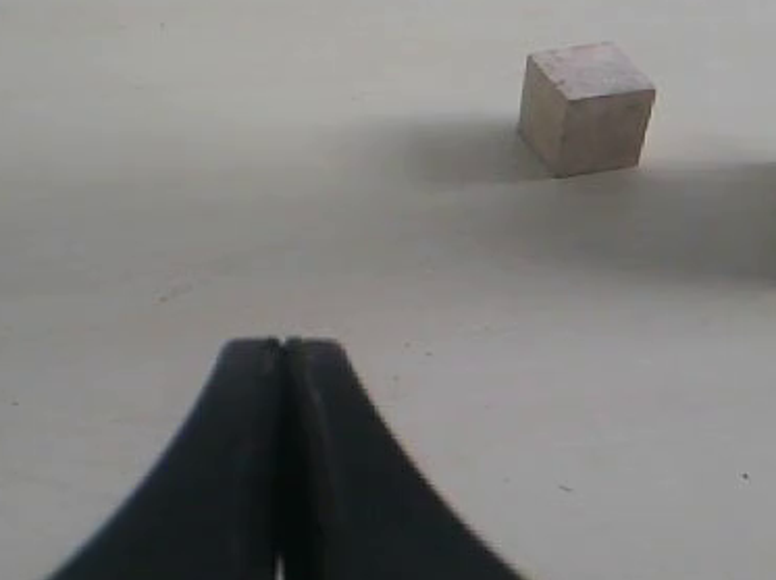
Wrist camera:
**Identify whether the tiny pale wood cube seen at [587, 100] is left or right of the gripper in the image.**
That's right.

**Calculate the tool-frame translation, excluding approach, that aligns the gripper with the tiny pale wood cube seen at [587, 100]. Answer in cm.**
Go 12.2 cm to the right and 5.8 cm down.

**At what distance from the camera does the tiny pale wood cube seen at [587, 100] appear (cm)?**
Somewhere near 41.6 cm.

